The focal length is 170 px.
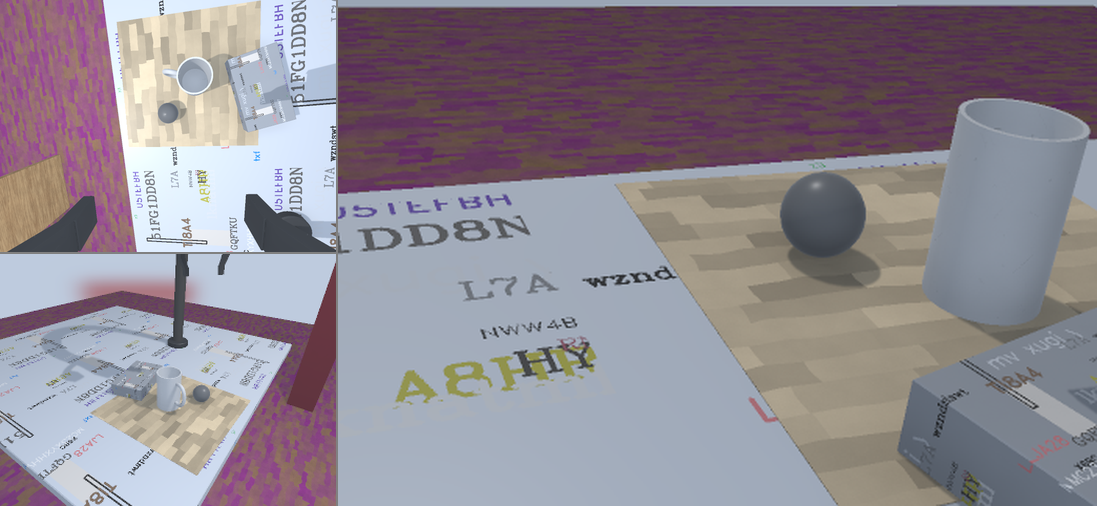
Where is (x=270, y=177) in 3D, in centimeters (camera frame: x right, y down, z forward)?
(25.3, 12.7, 41.3)

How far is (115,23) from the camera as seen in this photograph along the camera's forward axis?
41.5 cm

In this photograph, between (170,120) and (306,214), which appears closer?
(170,120)

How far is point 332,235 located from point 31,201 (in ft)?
5.761

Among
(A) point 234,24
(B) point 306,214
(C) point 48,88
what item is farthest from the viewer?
(C) point 48,88

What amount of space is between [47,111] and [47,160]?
0.447 meters

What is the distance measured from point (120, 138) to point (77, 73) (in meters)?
0.677

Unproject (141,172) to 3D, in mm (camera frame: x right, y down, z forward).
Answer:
(-76, 131, 467)

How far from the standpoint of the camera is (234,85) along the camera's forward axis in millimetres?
366

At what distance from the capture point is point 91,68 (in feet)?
4.677

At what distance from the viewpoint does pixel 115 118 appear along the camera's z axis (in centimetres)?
146.0

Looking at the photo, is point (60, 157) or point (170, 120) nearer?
point (170, 120)

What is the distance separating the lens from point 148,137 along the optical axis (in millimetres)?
447

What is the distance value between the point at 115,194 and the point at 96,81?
104.6cm

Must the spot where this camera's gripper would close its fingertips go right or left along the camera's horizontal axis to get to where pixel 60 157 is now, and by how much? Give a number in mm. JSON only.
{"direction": "left", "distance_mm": 1039}

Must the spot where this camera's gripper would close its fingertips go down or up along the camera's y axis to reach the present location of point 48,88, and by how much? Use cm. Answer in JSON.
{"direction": "up", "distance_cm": 39.1}

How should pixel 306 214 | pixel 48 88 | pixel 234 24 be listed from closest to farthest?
pixel 234 24 < pixel 306 214 < pixel 48 88

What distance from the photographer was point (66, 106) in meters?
1.519

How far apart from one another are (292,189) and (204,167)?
0.219 m

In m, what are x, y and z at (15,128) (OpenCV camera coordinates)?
(-1.496, 0.018, 1.642)

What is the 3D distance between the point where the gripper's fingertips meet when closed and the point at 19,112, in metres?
2.091

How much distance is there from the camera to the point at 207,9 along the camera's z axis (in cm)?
37.7

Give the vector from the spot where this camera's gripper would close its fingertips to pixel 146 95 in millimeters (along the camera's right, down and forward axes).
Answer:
(-57, -129, 329)

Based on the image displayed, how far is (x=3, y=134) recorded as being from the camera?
1677 mm

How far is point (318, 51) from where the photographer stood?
35.7cm

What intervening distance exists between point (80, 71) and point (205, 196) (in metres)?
1.472
